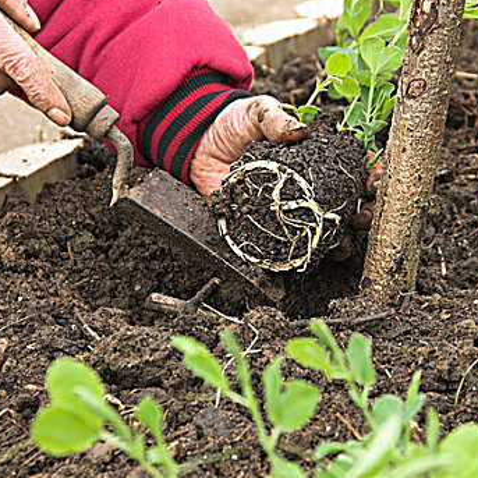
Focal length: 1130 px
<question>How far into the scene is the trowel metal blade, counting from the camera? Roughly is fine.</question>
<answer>81 cm</answer>
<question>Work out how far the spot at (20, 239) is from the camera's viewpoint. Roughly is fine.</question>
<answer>89 cm</answer>
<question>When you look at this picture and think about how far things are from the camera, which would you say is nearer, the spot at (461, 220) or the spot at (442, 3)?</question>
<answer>the spot at (442, 3)</answer>
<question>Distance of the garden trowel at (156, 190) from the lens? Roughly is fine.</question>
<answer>81 cm</answer>
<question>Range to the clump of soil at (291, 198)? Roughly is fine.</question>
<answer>79 cm</answer>
